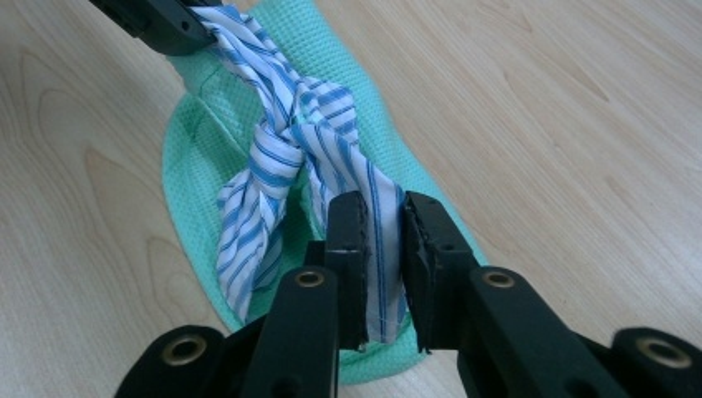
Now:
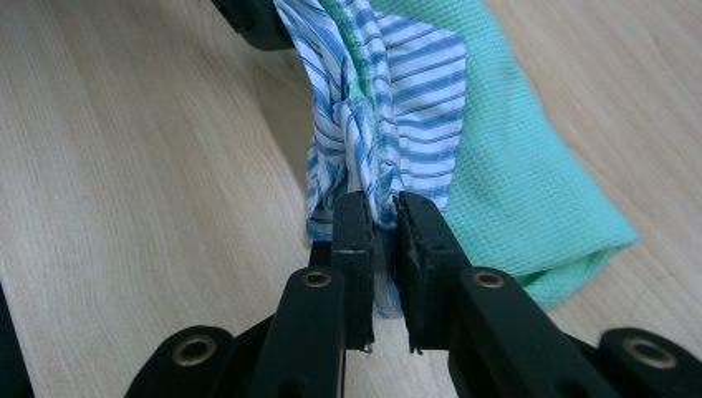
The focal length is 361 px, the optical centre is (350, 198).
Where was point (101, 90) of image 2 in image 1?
out of view
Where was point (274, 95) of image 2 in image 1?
[108, 179]
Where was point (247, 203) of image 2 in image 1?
[74, 305]
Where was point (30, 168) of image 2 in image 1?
out of view
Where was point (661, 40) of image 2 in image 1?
[510, 74]
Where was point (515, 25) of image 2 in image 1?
[369, 74]
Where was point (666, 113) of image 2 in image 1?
[517, 145]
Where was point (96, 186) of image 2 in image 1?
out of view
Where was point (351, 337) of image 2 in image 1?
on the gripper
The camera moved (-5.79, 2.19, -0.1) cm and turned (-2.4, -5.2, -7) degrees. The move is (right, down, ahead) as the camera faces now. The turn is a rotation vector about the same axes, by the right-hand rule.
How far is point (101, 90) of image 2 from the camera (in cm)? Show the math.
Match in image 1: out of view, so can't triangulate
Depth by eye ≈ 16.8 cm
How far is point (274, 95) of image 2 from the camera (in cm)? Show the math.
Match in image 1: (108, 179)
Lens distortion: small
Corrected for the turn = (108, 179) rotated by (2.4, 5.2, 7) degrees = (157, 139)
Shift in x = 157 - 274 = -117 px
Pixels from centre = 157 - 350 = -193 px
Depth = (focal length × move right - pixels from centre × move ahead) / shift = (361 × (-5.79) - (-193) × (-0.1)) / (-117) = (-2090.19 - 19.3) / (-117) = -2109.49 / (-117) = 18.0 cm
